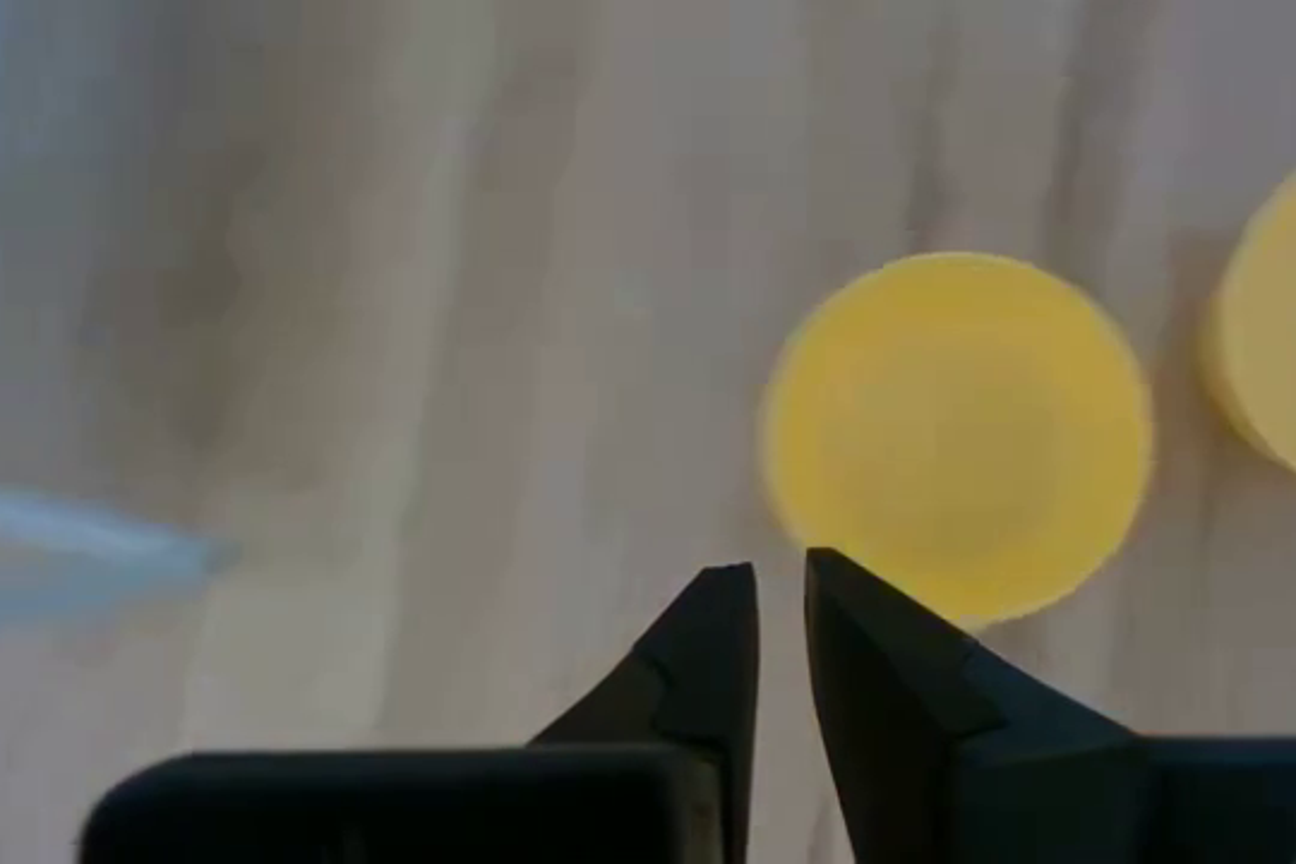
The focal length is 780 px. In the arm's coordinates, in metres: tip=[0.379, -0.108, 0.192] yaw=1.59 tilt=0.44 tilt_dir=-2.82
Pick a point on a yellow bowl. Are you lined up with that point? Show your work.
Yellow bowl: at (956, 423)
Where the gripper would land: (792, 527)
Error right in the image ≈ 0.060 m
Error up in the image ≈ 0.038 m
Image right, in the arm's axes = (cos(yaw), sin(yaw)) = (cos(1.59), sin(1.59)) = (-0.019, 1.000)
Image up, in the arm's axes = (-sin(yaw), cos(yaw)) = (-1.000, -0.019)
Move = error right × image right + error up × image up = 0.060 × (-0.019, 1.000) + 0.038 × (-1.000, -0.019) = (-0.039, 0.059) m
Goal = tip + move = (0.379, -0.108) + (-0.039, 0.059) = (0.340, -0.049) m
Length of the move = √((-0.039)² + 0.059²) = 0.071 m
Lined up (within 0.02 m)? 0.071 ≥ 0.02, so no
